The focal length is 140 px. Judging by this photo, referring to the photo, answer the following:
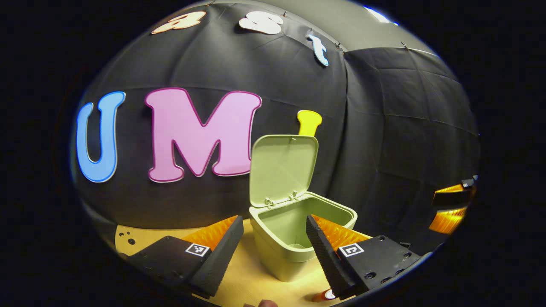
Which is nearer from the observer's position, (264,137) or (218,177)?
(264,137)

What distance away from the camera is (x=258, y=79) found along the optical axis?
0.40 metres

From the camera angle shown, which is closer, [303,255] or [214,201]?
[303,255]

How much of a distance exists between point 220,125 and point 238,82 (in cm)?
17.0

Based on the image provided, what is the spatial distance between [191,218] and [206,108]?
446 millimetres

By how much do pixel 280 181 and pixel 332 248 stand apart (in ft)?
0.85

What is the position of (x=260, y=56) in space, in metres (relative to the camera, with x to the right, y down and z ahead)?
(-0.049, -0.420, 0.377)

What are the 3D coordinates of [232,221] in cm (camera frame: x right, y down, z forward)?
(-4.2, 7.6, 12.3)

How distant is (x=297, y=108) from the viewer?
52.6 cm

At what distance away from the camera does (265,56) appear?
0.39 meters

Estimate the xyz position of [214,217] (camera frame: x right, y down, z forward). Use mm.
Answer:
(-233, 271, 455)

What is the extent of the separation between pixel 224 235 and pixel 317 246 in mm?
81

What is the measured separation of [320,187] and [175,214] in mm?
744

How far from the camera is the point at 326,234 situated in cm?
9.4

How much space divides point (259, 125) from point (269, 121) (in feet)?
0.15

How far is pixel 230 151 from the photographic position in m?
0.41

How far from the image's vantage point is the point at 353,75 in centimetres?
69.0

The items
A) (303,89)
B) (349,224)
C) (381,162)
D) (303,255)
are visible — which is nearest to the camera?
(303,255)

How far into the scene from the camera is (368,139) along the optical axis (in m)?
0.68

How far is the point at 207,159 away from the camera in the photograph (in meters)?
0.37

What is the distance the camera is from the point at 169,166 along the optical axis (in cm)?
30.8

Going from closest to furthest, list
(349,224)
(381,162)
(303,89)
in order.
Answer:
1. (349,224)
2. (303,89)
3. (381,162)

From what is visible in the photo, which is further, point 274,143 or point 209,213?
point 209,213
